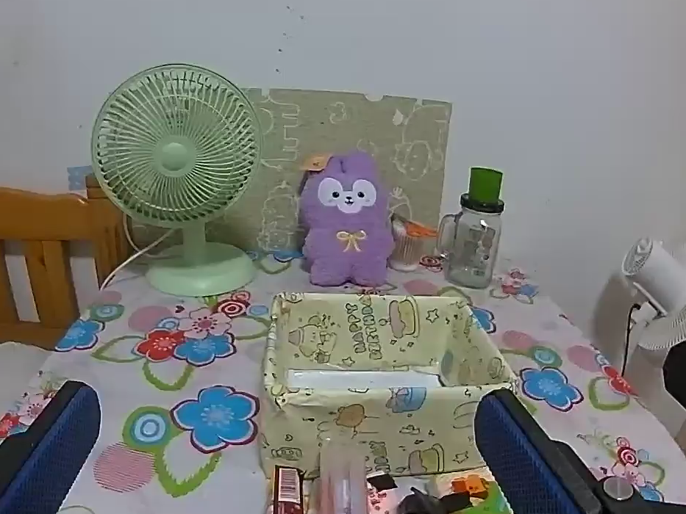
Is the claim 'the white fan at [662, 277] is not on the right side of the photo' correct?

No

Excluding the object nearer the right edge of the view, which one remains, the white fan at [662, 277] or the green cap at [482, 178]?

The green cap

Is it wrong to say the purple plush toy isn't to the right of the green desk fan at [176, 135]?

Yes

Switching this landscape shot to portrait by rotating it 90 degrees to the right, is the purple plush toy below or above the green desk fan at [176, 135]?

Below

